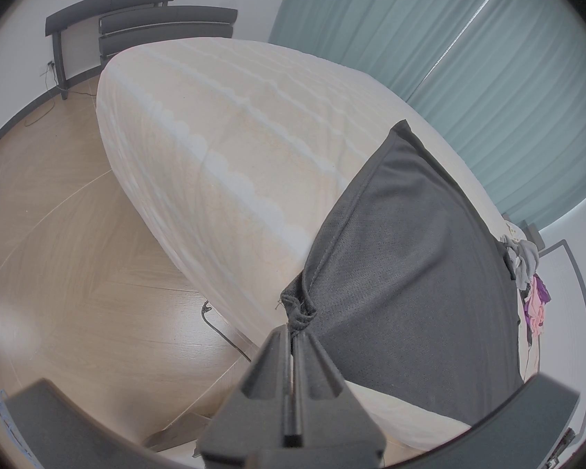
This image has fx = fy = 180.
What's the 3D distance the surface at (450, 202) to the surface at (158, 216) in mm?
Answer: 457 mm
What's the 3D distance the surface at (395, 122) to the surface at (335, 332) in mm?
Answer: 489 mm
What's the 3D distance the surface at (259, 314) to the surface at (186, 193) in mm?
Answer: 123 mm
